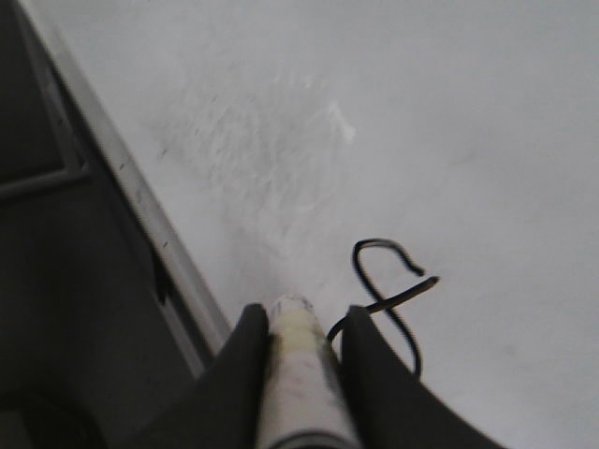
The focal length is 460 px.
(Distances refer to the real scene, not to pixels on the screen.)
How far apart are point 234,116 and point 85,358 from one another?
970 millimetres

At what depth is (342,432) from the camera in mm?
68

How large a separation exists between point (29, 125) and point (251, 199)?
3.228ft

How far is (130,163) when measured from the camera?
344 millimetres

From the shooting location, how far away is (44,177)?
1195 mm

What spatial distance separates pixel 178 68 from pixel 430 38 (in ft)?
0.600

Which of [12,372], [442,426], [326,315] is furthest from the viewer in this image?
[12,372]

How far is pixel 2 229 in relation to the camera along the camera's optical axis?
1193 mm

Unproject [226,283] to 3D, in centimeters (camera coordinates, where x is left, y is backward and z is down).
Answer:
(4.8, -29.1, 4.4)

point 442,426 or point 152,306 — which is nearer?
point 442,426

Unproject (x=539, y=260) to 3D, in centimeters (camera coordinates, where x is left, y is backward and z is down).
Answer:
(-10.5, -20.5, 2.0)

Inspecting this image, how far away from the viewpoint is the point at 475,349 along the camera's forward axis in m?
0.214

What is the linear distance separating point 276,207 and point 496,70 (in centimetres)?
13.9

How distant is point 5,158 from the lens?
1.104m

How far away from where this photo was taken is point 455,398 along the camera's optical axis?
216mm

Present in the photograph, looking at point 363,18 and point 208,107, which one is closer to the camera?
point 363,18

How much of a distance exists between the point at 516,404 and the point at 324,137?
0.165m

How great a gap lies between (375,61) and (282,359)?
0.672 ft

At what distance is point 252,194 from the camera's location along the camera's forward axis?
0.948 ft

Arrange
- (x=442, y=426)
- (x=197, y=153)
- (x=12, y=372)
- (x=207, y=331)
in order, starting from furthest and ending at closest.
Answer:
(x=12, y=372) > (x=197, y=153) > (x=207, y=331) > (x=442, y=426)

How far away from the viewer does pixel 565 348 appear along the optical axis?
0.196 meters

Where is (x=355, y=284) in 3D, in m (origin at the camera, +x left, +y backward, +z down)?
(-0.028, -0.248, 0.038)
